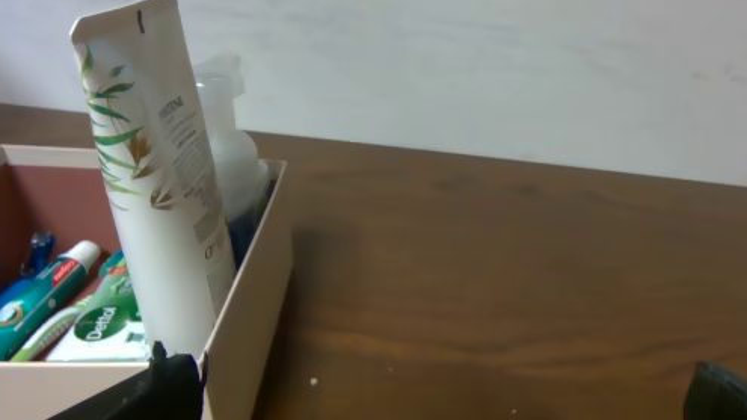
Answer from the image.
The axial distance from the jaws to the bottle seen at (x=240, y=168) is 196 mm.
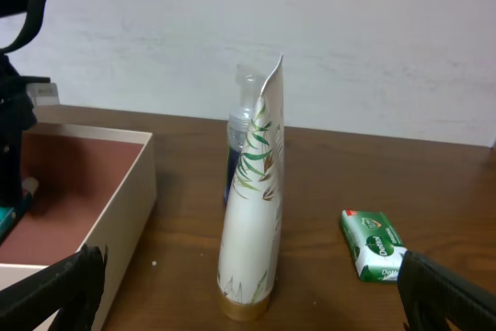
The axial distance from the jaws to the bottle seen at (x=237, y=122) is 241 mm.
